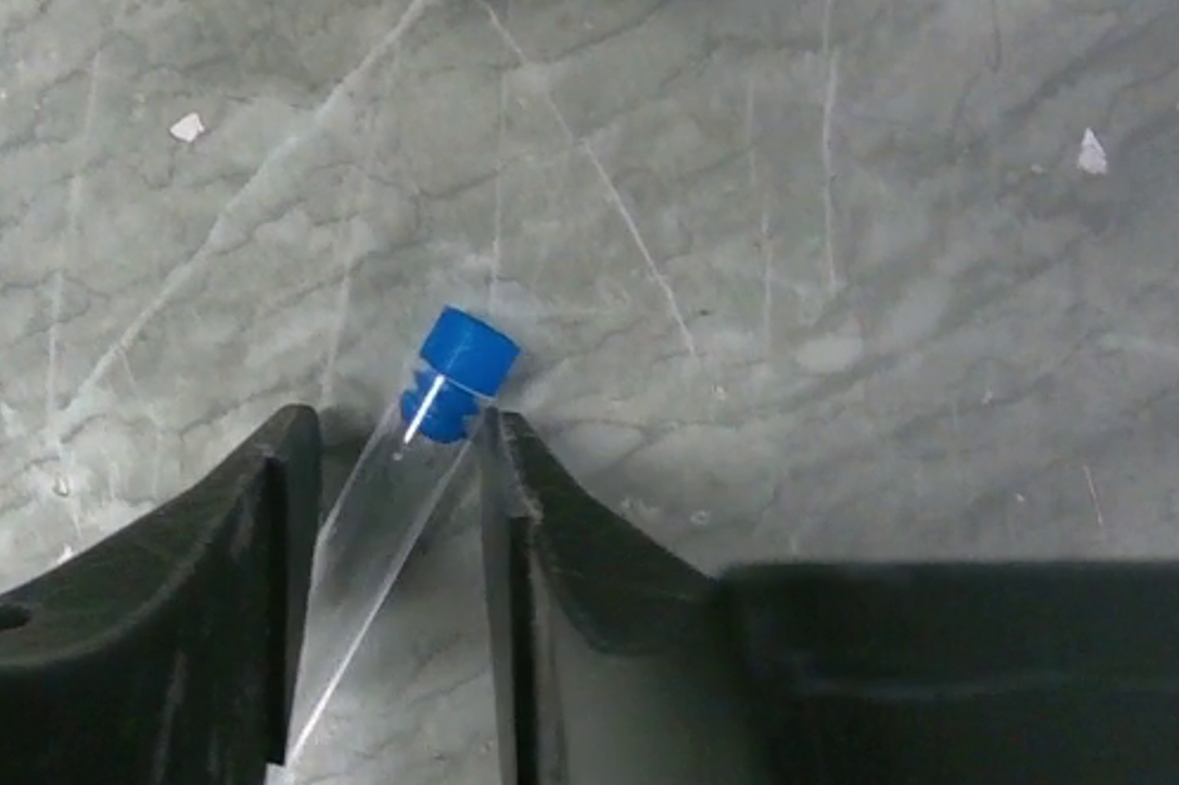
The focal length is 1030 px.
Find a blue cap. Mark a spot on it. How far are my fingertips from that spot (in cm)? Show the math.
Where the fingertips would meet: pixel (401, 442), depth ≈ 14.9 cm
Blue cap: pixel (468, 352), depth ≈ 14.8 cm
Forward = object depth - fingertip depth = 14.8 - 14.9 = -0.1 cm
Right of the fingertips ≈ 1.0 cm
Down from the fingertips ≈ -1.3 cm
Total distance = √(forward² + right² + down²) = √((-0.1)² + 1.0² + (-1.3)²) = 1.6 cm
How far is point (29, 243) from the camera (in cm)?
15.0
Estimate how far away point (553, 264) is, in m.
0.152
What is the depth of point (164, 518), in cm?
10.5
